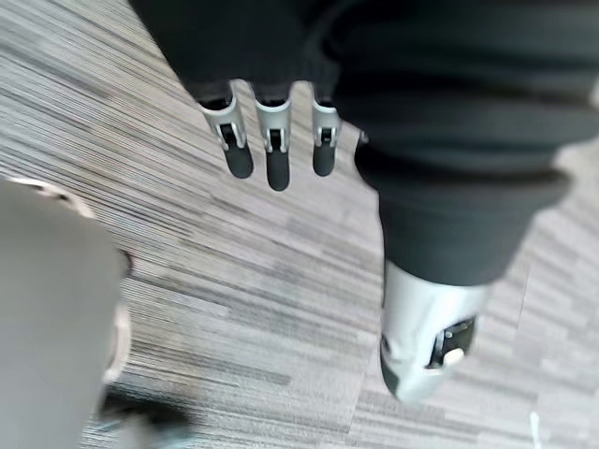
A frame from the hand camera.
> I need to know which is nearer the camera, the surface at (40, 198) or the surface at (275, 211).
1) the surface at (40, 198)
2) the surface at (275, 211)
1
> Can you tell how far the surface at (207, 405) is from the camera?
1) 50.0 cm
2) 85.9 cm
1
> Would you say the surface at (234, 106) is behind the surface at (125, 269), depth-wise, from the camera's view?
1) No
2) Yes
1
